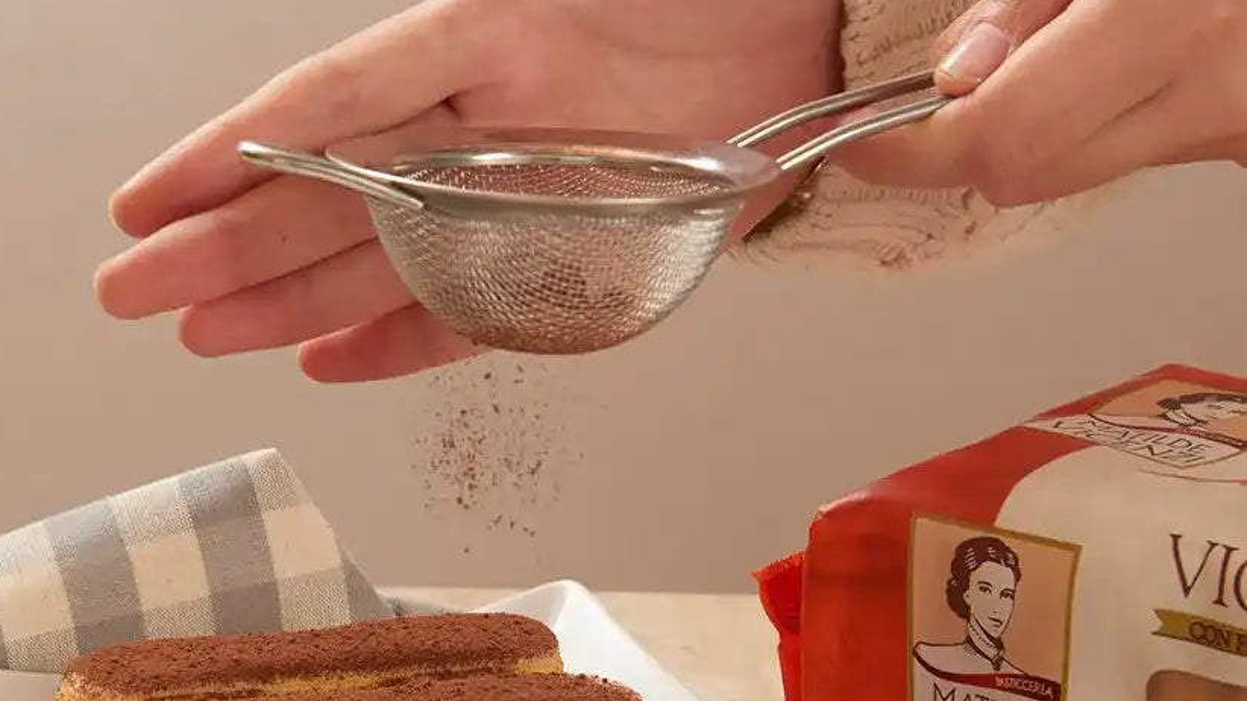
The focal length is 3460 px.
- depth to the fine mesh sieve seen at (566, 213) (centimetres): 70.2
